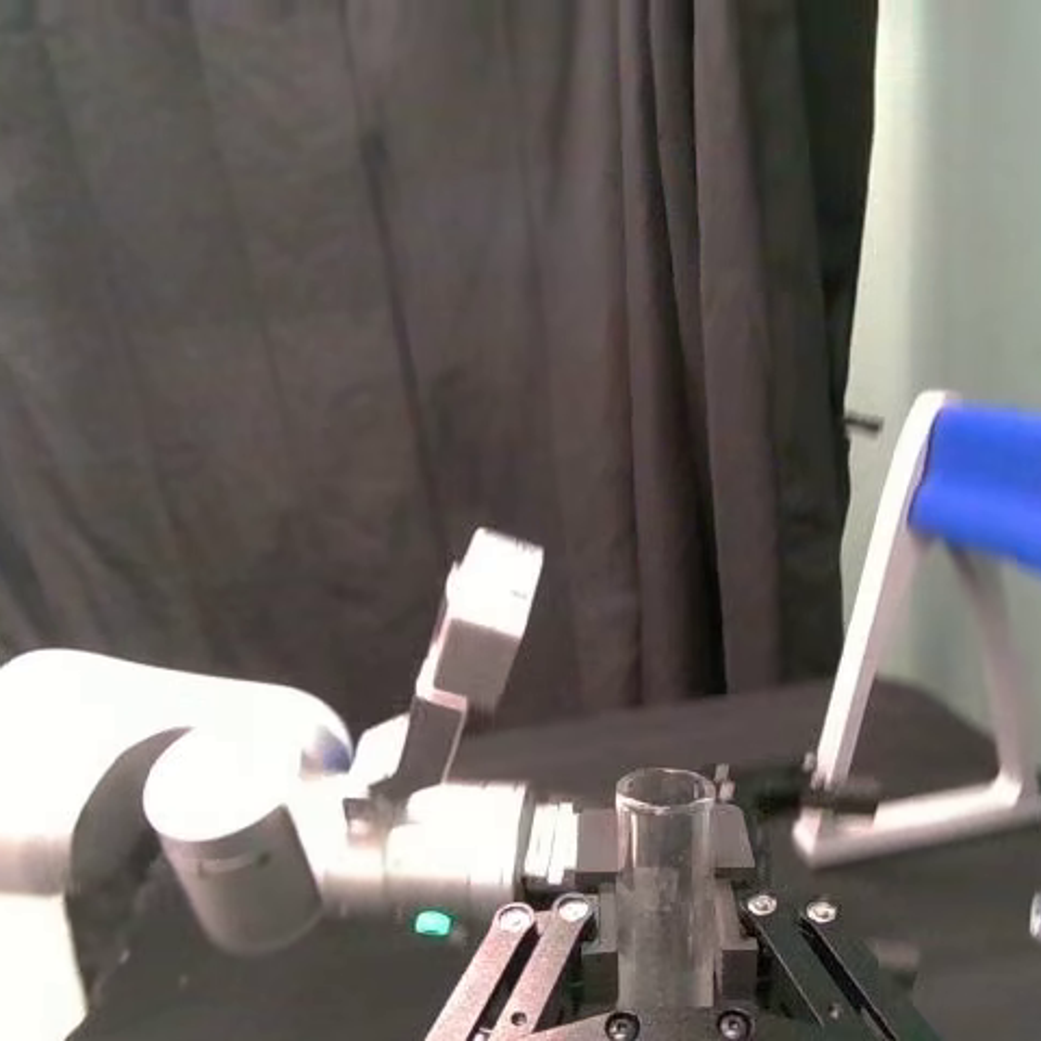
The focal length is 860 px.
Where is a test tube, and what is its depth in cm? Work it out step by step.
Pixel: (666, 888)
Endpoints: (617, 888), (712, 888)
Span in the image = 712 − 617 = 95 px
True span ≈ 1.7 cm
Distance = focal length × true span ÷ span in the image = 860 × 1.7 ÷ 95 = 15.4 cm
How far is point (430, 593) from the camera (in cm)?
117.7
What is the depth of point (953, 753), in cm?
62.9
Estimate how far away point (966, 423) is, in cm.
44.7
